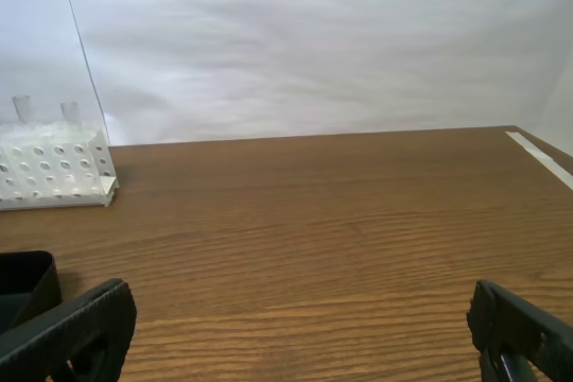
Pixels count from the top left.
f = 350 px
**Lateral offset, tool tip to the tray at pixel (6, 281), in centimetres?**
left by 27.2cm

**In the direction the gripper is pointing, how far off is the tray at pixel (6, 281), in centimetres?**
12.7cm

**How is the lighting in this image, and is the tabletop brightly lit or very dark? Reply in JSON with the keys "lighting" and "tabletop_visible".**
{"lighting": "adequate", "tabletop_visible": true}

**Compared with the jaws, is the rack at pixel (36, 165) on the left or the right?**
left

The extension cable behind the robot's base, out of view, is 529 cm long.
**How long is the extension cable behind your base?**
The extension cable is 529 cm long.

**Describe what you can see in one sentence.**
A mostly empty brown wood-grain table stands in front of a white backdrop, with a white perforated holder and part of a dark container on the left and two black gripper fingers at the bottom corners.

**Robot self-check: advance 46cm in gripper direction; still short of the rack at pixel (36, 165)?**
no

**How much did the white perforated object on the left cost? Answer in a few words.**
Can't tell from the photo.

